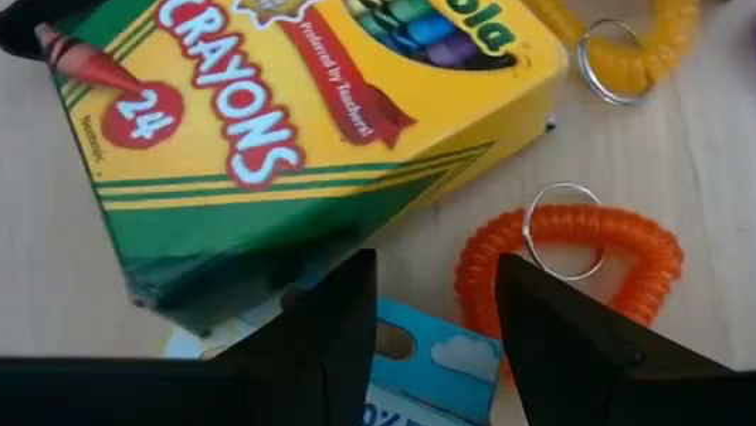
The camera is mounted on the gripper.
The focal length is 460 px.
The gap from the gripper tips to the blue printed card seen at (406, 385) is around 2.6 centimetres.
